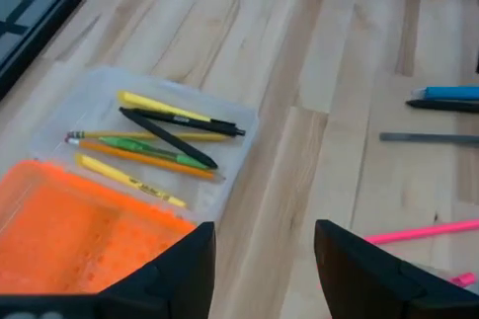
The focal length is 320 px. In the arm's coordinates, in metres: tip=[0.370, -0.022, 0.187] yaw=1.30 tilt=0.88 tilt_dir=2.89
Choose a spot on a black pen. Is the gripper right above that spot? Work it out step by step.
Black pen: pixel (172, 139)
Spot straight below the gripper: (257, 315)
Error right in the picture: about -0.087 m
Error up in the picture: about 0.174 m
Picture right, in the arm's axes = (cos(yaw), sin(yaw)) = (cos(1.30), sin(1.30)) = (0.267, 0.964)
Picture up, in the arm's axes = (-sin(yaw), cos(yaw)) = (-0.964, 0.267)
Move = error right * picture right + error up * picture up = -0.087 * (0.267, 0.964) + 0.174 * (-0.964, 0.267) = (-0.191, -0.037) m
New position = tip + move = (0.370, -0.022) + (-0.191, -0.037) = (0.179, -0.059) m
Distance to move = sqrt((-0.191)^2 + (-0.037)^2) = 0.195 m
Lined up (within 0.02 m)? 0.195 >= 0.02, so no
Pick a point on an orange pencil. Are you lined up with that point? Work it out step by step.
Orange pencil: pixel (204, 174)
Spot straight below the gripper: (257, 315)
Error right in the picture: about -0.050 m
Error up in the picture: about 0.135 m
Picture right, in the arm's axes = (cos(yaw), sin(yaw)) = (cos(1.30), sin(1.30)) = (0.267, 0.964)
Picture up, in the arm's axes = (-sin(yaw), cos(yaw)) = (-0.964, 0.267)
Move = error right * picture right + error up * picture up = -0.050 * (0.267, 0.964) + 0.135 * (-0.964, 0.267) = (-0.143, -0.012) m
New position = tip + move = (0.370, -0.022) + (-0.143, -0.012) = (0.227, -0.034) m
Distance to move = sqrt((-0.143)^2 + (-0.012)^2) = 0.144 m
Lined up (within 0.02 m)? 0.144 >= 0.02, so no
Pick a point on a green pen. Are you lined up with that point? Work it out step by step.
Green pen: pixel (128, 144)
Spot straight below the gripper: (257, 315)
Error right in the picture: about -0.135 m
Error up in the picture: about 0.171 m
Picture right, in the arm's axes = (cos(yaw), sin(yaw)) = (cos(1.30), sin(1.30)) = (0.267, 0.964)
Picture up, in the arm's axes = (-sin(yaw), cos(yaw)) = (-0.964, 0.267)
Move = error right * picture right + error up * picture up = -0.135 * (0.267, 0.964) + 0.171 * (-0.964, 0.267) = (-0.201, -0.084) m
New position = tip + move = (0.370, -0.022) + (-0.201, -0.084) = (0.169, -0.106) m
Distance to move = sqrt((-0.201)^2 + (-0.084)^2) = 0.218 m
Lined up (within 0.02 m)? 0.218 >= 0.02, so no
